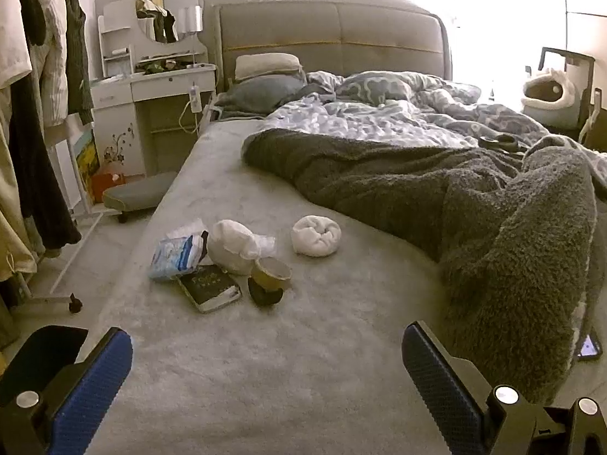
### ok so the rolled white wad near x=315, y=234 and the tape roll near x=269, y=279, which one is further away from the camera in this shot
the rolled white wad

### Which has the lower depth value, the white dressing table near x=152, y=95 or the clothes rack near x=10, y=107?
the clothes rack

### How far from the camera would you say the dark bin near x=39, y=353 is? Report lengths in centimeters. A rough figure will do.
50 centimeters

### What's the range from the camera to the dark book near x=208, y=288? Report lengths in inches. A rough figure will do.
15 inches

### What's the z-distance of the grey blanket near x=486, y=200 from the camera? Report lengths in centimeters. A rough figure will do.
30 centimeters

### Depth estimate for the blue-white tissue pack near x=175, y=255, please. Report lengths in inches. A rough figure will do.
16 inches

